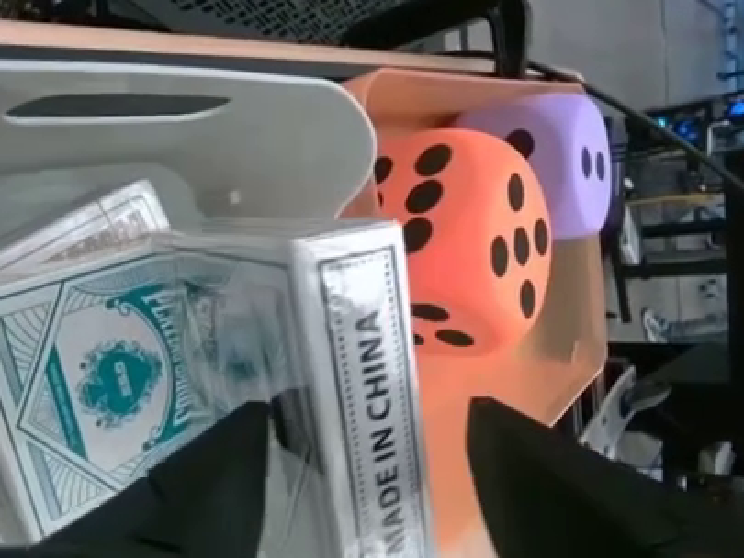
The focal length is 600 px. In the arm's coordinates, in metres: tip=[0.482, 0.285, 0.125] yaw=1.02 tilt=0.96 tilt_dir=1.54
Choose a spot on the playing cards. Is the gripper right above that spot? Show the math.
Playing cards: at (114, 391)
Going straight down, the gripper lands at: (364, 417)
Error right in the image ≈ -0.002 m
Error up in the image ≈ 0.002 m
Image right, in the arm's axes = (cos(yaw), sin(yaw)) = (cos(1.02), sin(1.02)) = (0.523, 0.852)
Image up, in the arm's axes = (-sin(yaw), cos(yaw)) = (-0.852, 0.523)
Move = error right × image right + error up × image up = -0.002 × (0.523, 0.852) + 0.002 × (-0.852, 0.523) = (-0.003, -0.001) m
Target = tip + move = (0.482, 0.285) + (-0.003, -0.001) = (0.479, 0.284) m
Distance to move = √((-0.003)² + (-0.001)²) = 0.003 m
Lined up (within 0.02 m)? 0.003 < 0.02, so yes
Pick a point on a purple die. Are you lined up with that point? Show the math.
Purple die: at (563, 162)
Going straight down, the gripper lands at: (364, 417)
Error right in the image ≈ 0.229 m
Error up in the image ≈ 0.112 m
Image right, in the arm's axes = (cos(yaw), sin(yaw)) = (cos(1.02), sin(1.02)) = (0.523, 0.852)
Image up, in the arm's axes = (-sin(yaw), cos(yaw)) = (-0.852, 0.523)
Move = error right × image right + error up × image up = 0.229 × (0.523, 0.852) + 0.112 × (-0.852, 0.523) = (0.024, 0.254) m
Target = tip + move = (0.482, 0.285) + (0.024, 0.254) = (0.506, 0.539) m
Distance to move = √(0.024² + 0.254²) = 0.255 m
Lined up (within 0.02 m)? 0.255 ≥ 0.02, so no
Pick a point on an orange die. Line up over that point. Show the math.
Orange die: at (463, 235)
Going straight down, the gripper lands at: (364, 417)
Error right in the image ≈ 0.121 m
Error up in the image ≈ 0.057 m
Image right, in the arm's axes = (cos(yaw), sin(yaw)) = (cos(1.02), sin(1.02)) = (0.523, 0.852)
Image up, in the arm's axes = (-sin(yaw), cos(yaw)) = (-0.852, 0.523)
Move = error right × image right + error up × image up = 0.121 × (0.523, 0.852) + 0.057 × (-0.852, 0.523) = (0.015, 0.133) m
Target = tip + move = (0.482, 0.285) + (0.015, 0.133) = (0.497, 0.418) m
Distance to move = √(0.015² + 0.133²) = 0.134 m
Lined up before the move (within 0.02 m)? 0.134 ≥ 0.02, so no
